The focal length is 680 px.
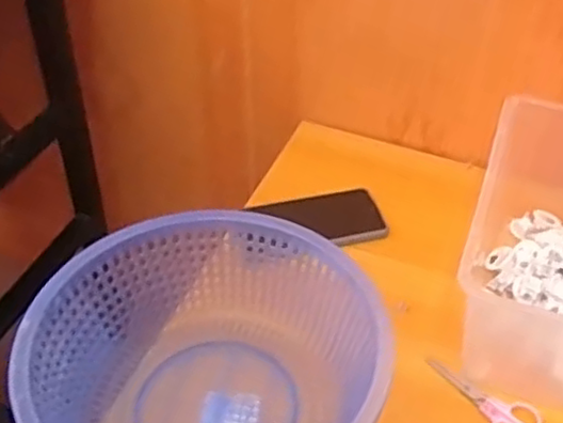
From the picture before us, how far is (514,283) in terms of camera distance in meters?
0.685

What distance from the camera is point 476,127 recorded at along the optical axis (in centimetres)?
83.2

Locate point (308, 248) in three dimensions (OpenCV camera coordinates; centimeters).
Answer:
(2.6, 3.4, 61.0)

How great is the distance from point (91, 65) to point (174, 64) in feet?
0.410

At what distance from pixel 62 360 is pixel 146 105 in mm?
601

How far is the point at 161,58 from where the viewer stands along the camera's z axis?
101.9 centimetres

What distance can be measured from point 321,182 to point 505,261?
0.764 feet

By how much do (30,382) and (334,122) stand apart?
1.812 ft

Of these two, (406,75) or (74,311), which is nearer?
(74,311)

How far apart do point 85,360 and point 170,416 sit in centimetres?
8.5

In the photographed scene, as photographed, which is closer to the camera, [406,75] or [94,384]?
[94,384]

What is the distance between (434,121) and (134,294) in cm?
43.3

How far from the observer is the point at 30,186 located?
1356 millimetres

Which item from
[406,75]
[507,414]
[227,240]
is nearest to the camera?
[507,414]

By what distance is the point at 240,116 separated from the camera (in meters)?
1.011

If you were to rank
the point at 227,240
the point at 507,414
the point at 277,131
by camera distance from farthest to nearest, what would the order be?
the point at 277,131, the point at 227,240, the point at 507,414

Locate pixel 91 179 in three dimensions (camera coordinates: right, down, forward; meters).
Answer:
(-0.276, -0.043, 1.048)

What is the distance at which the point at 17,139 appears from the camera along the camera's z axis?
868 millimetres

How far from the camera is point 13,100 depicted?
93.6 cm

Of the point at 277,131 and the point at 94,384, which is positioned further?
the point at 277,131

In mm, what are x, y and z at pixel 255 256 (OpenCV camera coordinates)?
(-22, 43, 643)

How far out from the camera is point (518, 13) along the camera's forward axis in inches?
28.76

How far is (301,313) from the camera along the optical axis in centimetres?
62.4
